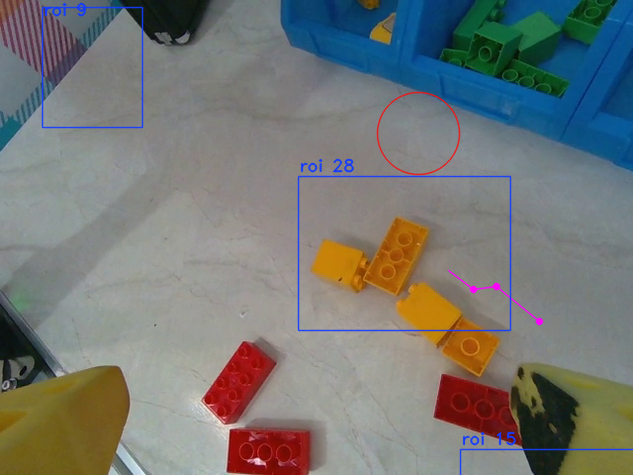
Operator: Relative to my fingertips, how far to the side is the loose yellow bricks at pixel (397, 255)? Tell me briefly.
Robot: From here, 7.0 centimetres right.
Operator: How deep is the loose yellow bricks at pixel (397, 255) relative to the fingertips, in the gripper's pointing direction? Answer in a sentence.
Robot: I'd say 22.4 centimetres.
